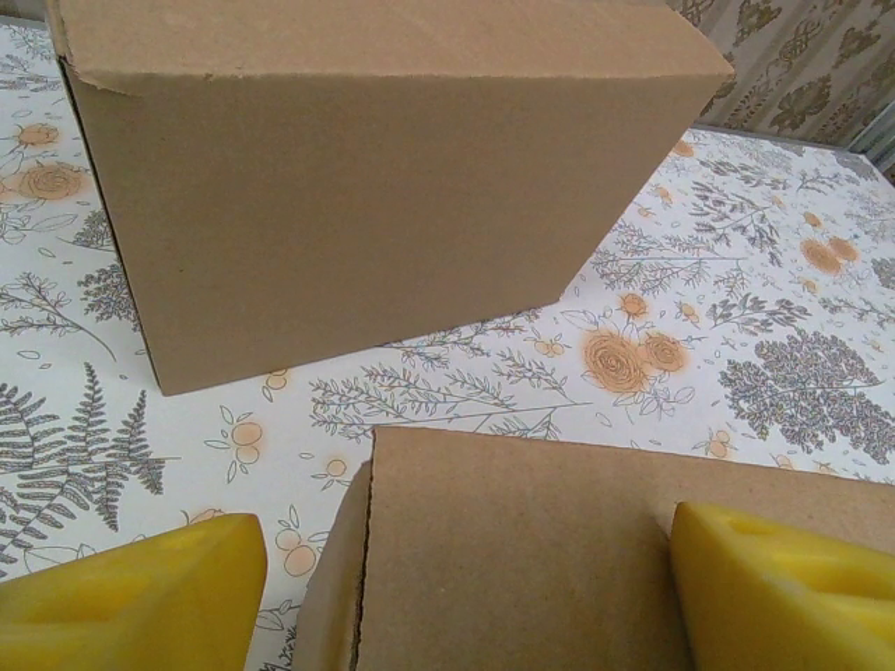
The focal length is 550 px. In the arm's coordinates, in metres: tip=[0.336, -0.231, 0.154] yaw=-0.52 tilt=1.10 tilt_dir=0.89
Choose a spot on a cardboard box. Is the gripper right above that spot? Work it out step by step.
Cardboard box: pixel (333, 175)
Where the gripper would land: (462, 535)
Error right in the picture ≈ -0.033 m
Error up in the picture ≈ 0.116 m
Picture right, in the arm's axes = (cos(yaw), sin(yaw)) = (cos(-0.52), sin(-0.52)) = (0.868, -0.497)
Picture up, in the arm's axes = (-sin(yaw), cos(yaw)) = (0.497, 0.868)
Move = error right × picture right + error up × picture up = -0.033 × (0.868, -0.497) + 0.116 × (0.497, 0.868) = (0.029, 0.117) m
Goal = tip + move = (0.336, -0.231) + (0.029, 0.117) = (0.365, -0.114) m
Distance to move = √(0.029² + 0.117²) = 0.121 m
Lined up (within 0.02 m)? 0.121 ≥ 0.02, so no
